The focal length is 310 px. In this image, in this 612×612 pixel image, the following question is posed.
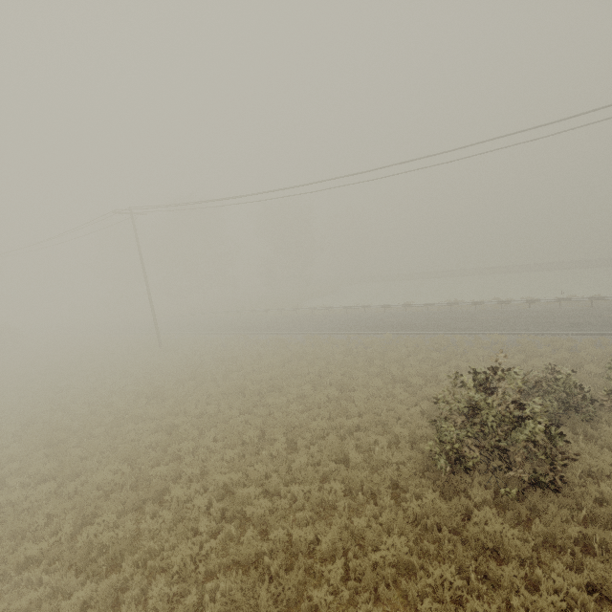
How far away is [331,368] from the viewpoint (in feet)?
57.8

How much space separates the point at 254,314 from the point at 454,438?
33.2 metres

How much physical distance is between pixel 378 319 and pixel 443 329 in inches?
241

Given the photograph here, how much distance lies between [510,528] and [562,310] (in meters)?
22.6

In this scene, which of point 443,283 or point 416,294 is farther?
point 443,283

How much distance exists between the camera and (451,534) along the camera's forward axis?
698 centimetres

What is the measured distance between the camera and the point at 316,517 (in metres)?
7.91

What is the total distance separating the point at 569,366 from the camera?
14.3m

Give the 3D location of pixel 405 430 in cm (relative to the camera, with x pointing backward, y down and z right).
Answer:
(-1051, 429, 343)

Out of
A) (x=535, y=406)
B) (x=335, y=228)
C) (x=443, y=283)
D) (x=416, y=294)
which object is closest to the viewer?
(x=535, y=406)

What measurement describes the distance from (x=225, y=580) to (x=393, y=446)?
5.89m

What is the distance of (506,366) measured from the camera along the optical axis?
14664mm

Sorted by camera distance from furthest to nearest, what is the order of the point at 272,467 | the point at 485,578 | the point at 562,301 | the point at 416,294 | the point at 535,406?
the point at 416,294 → the point at 562,301 → the point at 272,467 → the point at 535,406 → the point at 485,578

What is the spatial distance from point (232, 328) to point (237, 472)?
75.2ft

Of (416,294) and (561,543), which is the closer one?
(561,543)

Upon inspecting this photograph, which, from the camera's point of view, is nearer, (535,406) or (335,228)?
(535,406)

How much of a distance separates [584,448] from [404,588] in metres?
7.17

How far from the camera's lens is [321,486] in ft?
30.2

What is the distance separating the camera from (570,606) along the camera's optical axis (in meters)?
5.52
